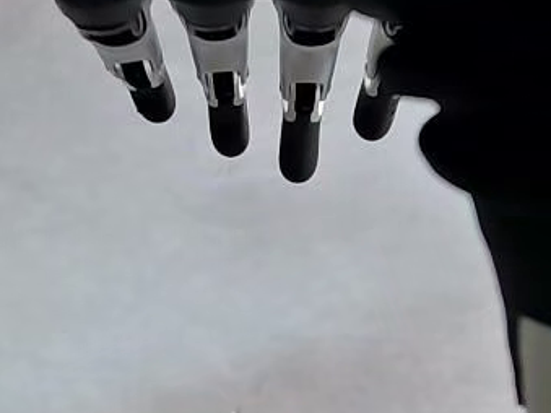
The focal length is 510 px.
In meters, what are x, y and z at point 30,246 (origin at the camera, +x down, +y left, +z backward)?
(0.059, 0.355, -0.741)

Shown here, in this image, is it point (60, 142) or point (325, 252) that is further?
point (60, 142)

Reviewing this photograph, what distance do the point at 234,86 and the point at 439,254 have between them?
1.660ft

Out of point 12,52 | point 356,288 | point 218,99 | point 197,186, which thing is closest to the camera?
point 218,99

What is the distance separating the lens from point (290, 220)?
0.660 meters

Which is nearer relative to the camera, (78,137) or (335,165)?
(335,165)

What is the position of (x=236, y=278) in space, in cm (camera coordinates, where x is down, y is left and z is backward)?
(9.4, 5.0, -65.2)

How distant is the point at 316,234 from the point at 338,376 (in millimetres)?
174

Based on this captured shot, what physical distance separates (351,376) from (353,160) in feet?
0.889

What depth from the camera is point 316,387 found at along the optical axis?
58.7cm

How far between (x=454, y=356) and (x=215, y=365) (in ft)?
0.931

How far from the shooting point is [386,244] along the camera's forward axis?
0.620 metres

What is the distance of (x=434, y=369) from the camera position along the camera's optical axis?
56.4cm

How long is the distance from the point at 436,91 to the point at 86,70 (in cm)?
83.3

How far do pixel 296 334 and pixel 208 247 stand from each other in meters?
0.164

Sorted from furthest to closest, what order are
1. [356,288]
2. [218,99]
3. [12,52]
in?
[12,52] > [356,288] > [218,99]

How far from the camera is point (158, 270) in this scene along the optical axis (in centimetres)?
68.1

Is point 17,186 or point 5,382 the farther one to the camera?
point 17,186

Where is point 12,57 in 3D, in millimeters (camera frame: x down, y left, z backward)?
(-244, 433, -862)

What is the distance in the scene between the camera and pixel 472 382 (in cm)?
55.1

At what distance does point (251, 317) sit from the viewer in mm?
632

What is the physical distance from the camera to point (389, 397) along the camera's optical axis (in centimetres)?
56.6

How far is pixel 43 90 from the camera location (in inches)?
32.47
